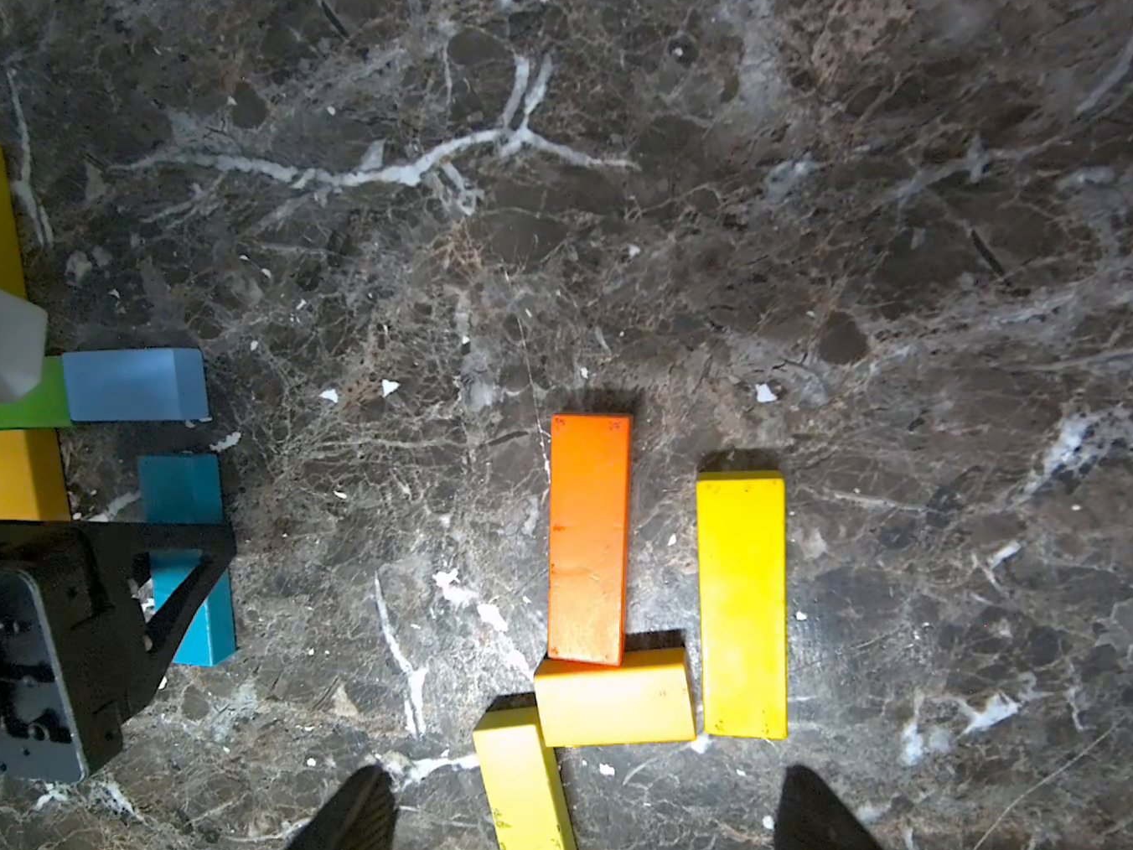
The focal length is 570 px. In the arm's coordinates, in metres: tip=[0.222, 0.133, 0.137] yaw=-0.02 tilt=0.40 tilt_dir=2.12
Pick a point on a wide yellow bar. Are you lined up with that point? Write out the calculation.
Wide yellow bar: pixel (743, 601)
Where the gripper would land: (656, 558)
Gap right in the picture: about 0.032 m
Gap up in the picture: about -0.008 m
Picture right, in the arm's axes = (cos(yaw), sin(yaw)) = (cos(-0.02), sin(-0.02)) = (1.000, -0.020)
Picture up, in the arm's axes = (-sin(yaw), cos(yaw)) = (0.020, 1.000)
Move = gap right * picture right + gap up * picture up = 0.032 * (1.000, -0.020) + (-0.008) * (0.020, 1.000) = (0.032, -0.009) m
Goal = tip + move = (0.222, 0.133) + (0.032, -0.009) = (0.254, 0.124) m
Distance to move = sqrt(0.032^2 + (-0.009)^2) = 0.033 m
Lined up (within 0.02 m)? 0.033 >= 0.02, so no
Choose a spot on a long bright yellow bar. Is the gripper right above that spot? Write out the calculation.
Long bright yellow bar: pixel (530, 819)
Where the gripper would land: (656, 558)
Gap right in the picture: about -0.048 m
Gap up in the picture: about -0.104 m
Picture right, in the arm's axes = (cos(yaw), sin(yaw)) = (cos(-0.02), sin(-0.02)) = (1.000, -0.020)
Picture up, in the arm's axes = (-sin(yaw), cos(yaw)) = (0.020, 1.000)
Move = gap right * picture right + gap up * picture up = -0.048 * (1.000, -0.020) + (-0.104) * (0.020, 1.000) = (-0.050, -0.103) m
Goal = tip + move = (0.222, 0.133) + (-0.050, -0.103) = (0.172, 0.030) m
Distance to move = sqrt((-0.050)^2 + (-0.103)^2) = 0.114 m
Lined up (within 0.02 m)? 0.114 >= 0.02, so no
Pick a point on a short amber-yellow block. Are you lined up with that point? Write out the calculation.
Short amber-yellow block: pixel (613, 697)
Where the gripper would land: (656, 558)
Gap right in the picture: about -0.014 m
Gap up in the picture: about -0.049 m
Picture right, in the arm's axes = (cos(yaw), sin(yaw)) = (cos(-0.02), sin(-0.02)) = (1.000, -0.020)
Picture up, in the arm's axes = (-sin(yaw), cos(yaw)) = (0.020, 1.000)
Move = gap right * picture right + gap up * picture up = -0.014 * (1.000, -0.020) + (-0.049) * (0.020, 1.000) = (-0.015, -0.049) m
Goal = tip + move = (0.222, 0.133) + (-0.015, -0.049) = (0.207, 0.084) m
Distance to move = sqrt((-0.015)^2 + (-0.049)^2) = 0.051 m
Lined up (within 0.02 m)? 0.051 >= 0.02, so no
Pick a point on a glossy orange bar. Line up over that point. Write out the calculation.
Glossy orange bar: pixel (588, 538)
Where the gripper would land: (656, 558)
Gap right in the picture: about -0.024 m
Gap up in the picture: about 0.010 m
Picture right, in the arm's axes = (cos(yaw), sin(yaw)) = (cos(-0.02), sin(-0.02)) = (1.000, -0.020)
Picture up, in the arm's axes = (-sin(yaw), cos(yaw)) = (0.020, 1.000)
Move = gap right * picture right + gap up * picture up = -0.024 * (1.000, -0.020) + 0.010 * (0.020, 1.000) = (-0.024, 0.010) m
Goal = tip + move = (0.222, 0.133) + (-0.024, 0.010) = (0.198, 0.143) m
Distance to move = sqrt((-0.024)^2 + 0.010^2) = 0.026 m
Lined up to begin with (within 0.02 m)? 0.026 >= 0.02, so no
